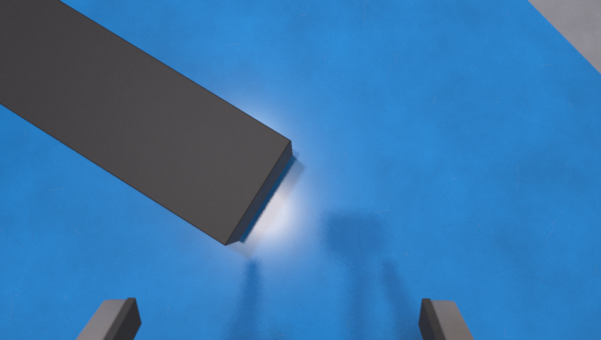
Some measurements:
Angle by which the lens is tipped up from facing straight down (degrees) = 7
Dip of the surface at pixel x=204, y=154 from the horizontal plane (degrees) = 0
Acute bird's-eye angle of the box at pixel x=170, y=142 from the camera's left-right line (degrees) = 32
